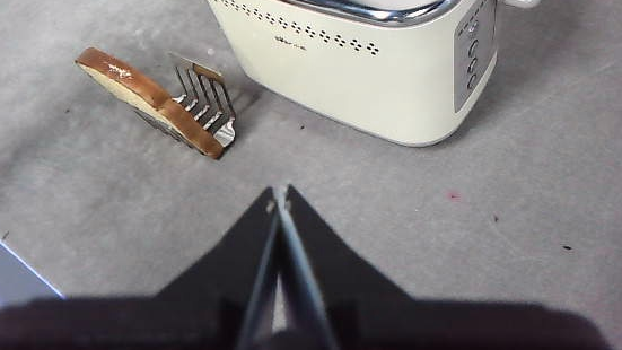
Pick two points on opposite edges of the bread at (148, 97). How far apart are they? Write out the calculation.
Physical size ≈ 15.2 cm
Opposite edges: (82, 54), (219, 143)
Apparent size = sqrt((219 - 82)^2 + (143 - 54)^2) = 163 px
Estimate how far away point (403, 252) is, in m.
0.421
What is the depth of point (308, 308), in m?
0.087
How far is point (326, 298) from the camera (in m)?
0.078
